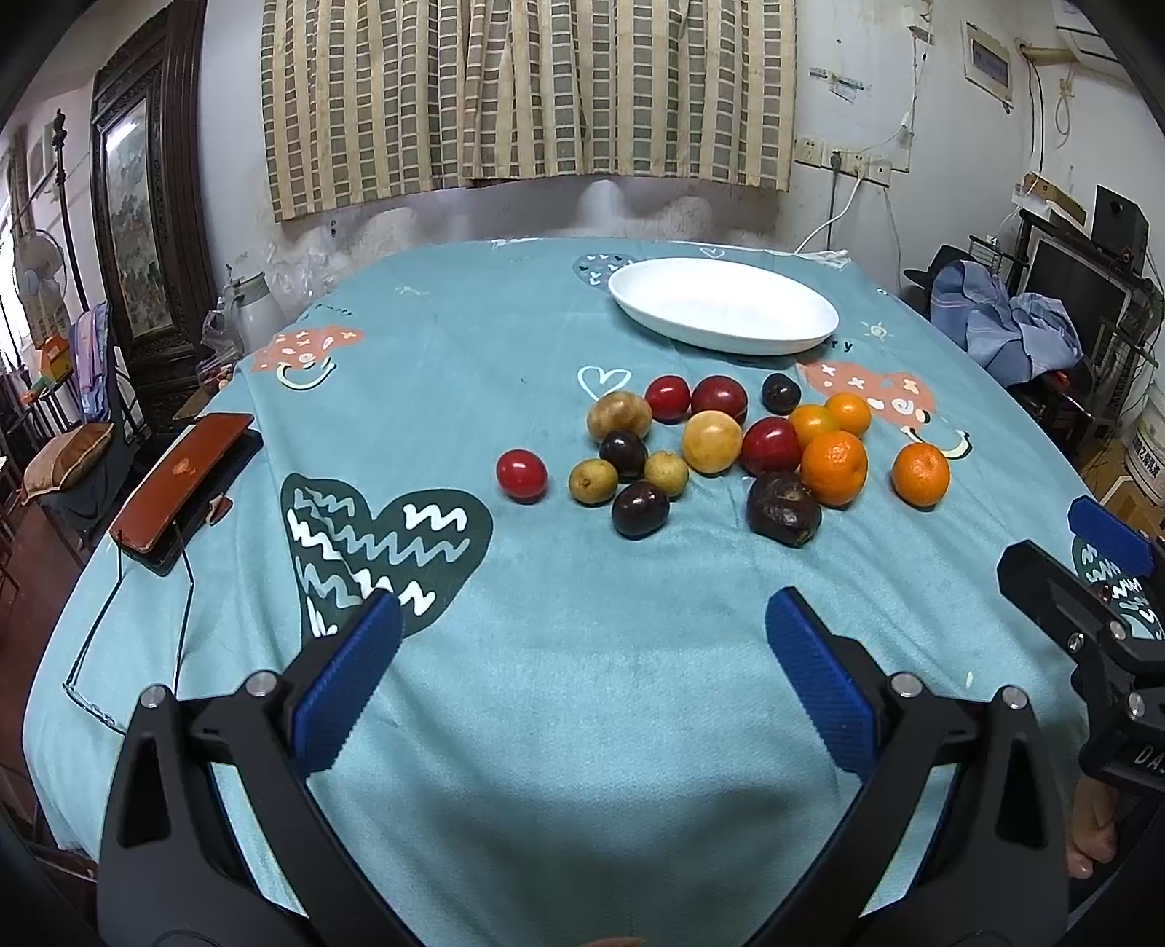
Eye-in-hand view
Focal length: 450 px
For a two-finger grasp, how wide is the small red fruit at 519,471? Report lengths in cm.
2.9 cm
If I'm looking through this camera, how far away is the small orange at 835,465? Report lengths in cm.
23.0 cm
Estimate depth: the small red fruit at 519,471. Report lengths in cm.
25.2 cm
